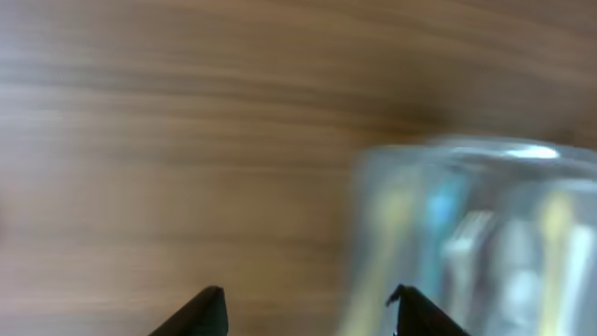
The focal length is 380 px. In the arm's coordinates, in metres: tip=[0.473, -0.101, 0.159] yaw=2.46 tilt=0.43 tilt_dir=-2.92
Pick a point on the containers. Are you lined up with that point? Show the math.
Containers: pixel (500, 264)
Going straight down, the gripper lands at: (245, 191)
Offset right in the image ≈ 0.218 m
Offset up in the image ≈ -0.075 m
Image right, in the arm's axes = (cos(yaw), sin(yaw)) = (cos(2.46), sin(2.46)) = (-0.777, 0.630)
Image up, in the arm's axes = (-sin(yaw), cos(yaw)) = (-0.630, -0.777)
Move = offset right * image right + offset up * image up = 0.218 * (-0.777, 0.630) + (-0.075) * (-0.630, -0.777) = (-0.122, 0.196) m
Goal = tip + move = (0.473, -0.101) + (-0.122, 0.196) = (0.351, 0.095) m
Length of the move = sqrt((-0.122)^2 + 0.196^2) = 0.231 m
Lined up (within 0.02 m)? 0.231 >= 0.02, so no
